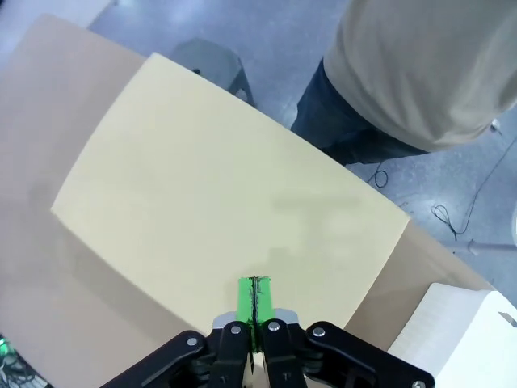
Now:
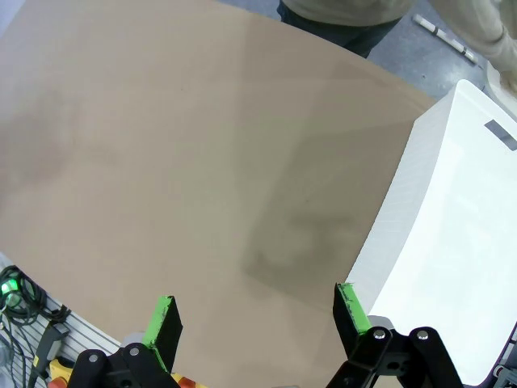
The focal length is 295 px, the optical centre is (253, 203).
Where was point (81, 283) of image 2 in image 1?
[77, 369]
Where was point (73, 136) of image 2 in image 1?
[66, 230]
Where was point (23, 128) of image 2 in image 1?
[14, 193]
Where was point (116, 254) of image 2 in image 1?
[111, 359]
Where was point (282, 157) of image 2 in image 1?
hidden
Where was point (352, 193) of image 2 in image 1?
hidden
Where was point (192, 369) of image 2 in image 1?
out of view
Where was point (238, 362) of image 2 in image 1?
out of view
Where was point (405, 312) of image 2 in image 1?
out of view
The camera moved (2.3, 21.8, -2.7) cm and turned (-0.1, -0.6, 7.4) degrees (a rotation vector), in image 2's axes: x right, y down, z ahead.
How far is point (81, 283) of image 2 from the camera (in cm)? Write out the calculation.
Match in image 1: (77, 369)
Lens distortion: too large to triangulate
Estimated depth ≈ 47.5 cm
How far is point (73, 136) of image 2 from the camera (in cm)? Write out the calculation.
Match in image 1: (66, 230)
Lens distortion: too large to triangulate
Estimated depth ≈ 48.3 cm
